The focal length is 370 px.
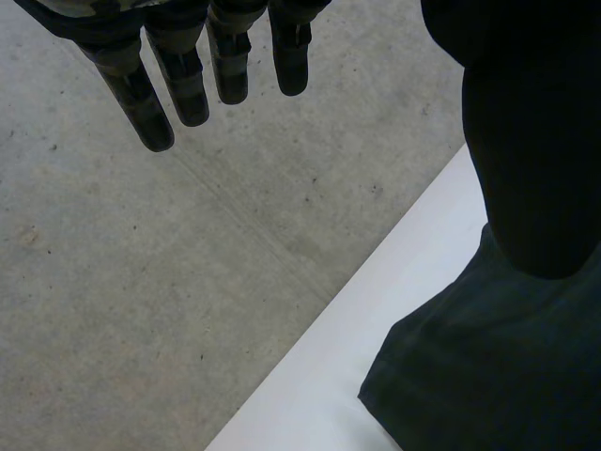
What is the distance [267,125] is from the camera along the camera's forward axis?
2.148 ft

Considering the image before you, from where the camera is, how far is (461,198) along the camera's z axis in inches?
20.53

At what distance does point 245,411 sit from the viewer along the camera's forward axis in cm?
55.4

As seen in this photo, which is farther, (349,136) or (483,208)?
(349,136)

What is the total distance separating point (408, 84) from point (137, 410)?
0.754 meters

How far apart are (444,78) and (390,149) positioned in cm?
21.4

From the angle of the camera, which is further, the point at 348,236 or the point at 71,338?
the point at 348,236

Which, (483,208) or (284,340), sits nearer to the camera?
(483,208)

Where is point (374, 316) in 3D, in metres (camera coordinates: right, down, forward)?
(0.090, 0.109, 0.457)

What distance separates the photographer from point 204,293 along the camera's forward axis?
0.590 m

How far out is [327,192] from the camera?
667 millimetres

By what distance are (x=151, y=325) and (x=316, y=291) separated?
0.270m

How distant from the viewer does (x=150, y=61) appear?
616mm

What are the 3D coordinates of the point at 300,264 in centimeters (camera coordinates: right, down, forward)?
(-0.2, 6.2, 63.6)

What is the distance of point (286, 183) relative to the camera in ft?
2.131

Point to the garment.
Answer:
(488, 376)

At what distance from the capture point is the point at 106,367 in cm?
54.0

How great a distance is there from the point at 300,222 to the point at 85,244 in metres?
0.339
